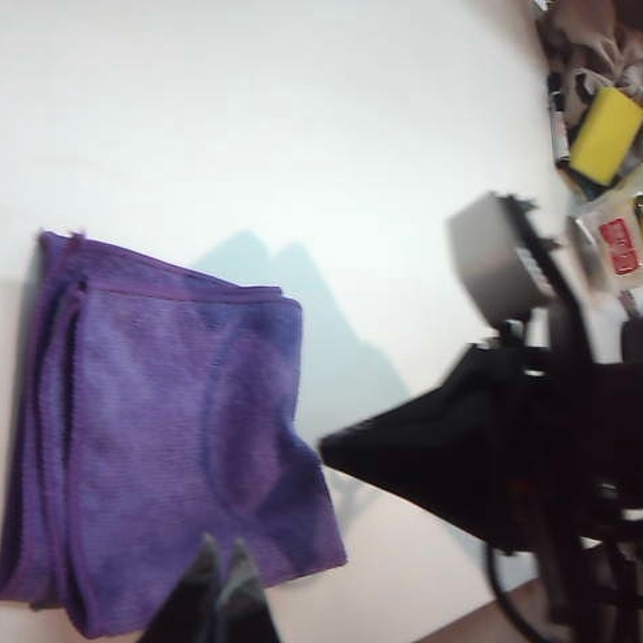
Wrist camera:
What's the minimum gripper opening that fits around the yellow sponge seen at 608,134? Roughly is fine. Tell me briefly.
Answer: I'd put it at 73 mm.
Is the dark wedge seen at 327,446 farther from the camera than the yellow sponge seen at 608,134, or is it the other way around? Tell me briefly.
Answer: The yellow sponge is the more distant one.
